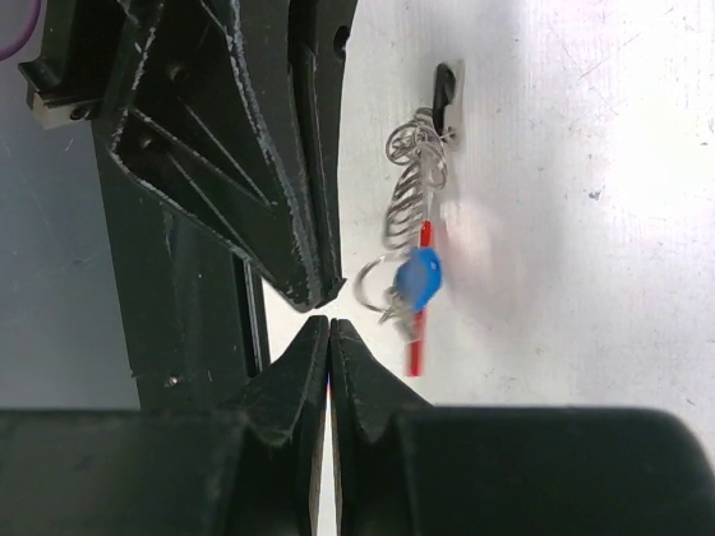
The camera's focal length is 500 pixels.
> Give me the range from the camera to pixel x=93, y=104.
I'd estimate 14.3 cm.
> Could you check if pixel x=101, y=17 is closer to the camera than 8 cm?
no
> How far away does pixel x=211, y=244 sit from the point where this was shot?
It's 38.6 cm away.
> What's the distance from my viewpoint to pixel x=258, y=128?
I'd estimate 12.9 cm.
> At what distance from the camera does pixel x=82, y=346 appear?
47.9 cm, roughly.
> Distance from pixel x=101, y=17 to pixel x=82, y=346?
Close to 42.6 cm.
